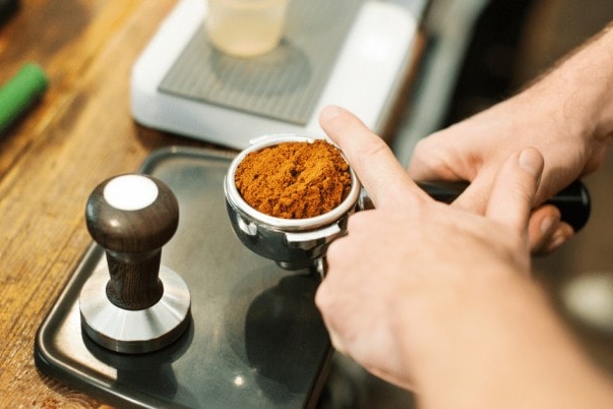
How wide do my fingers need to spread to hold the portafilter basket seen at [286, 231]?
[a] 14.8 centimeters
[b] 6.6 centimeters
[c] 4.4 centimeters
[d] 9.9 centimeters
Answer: b
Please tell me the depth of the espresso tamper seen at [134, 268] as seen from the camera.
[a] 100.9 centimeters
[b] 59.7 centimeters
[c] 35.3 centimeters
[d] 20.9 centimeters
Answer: b
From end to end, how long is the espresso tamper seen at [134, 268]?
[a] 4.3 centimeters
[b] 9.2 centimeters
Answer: b
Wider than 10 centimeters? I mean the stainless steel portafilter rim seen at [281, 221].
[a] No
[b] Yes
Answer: a
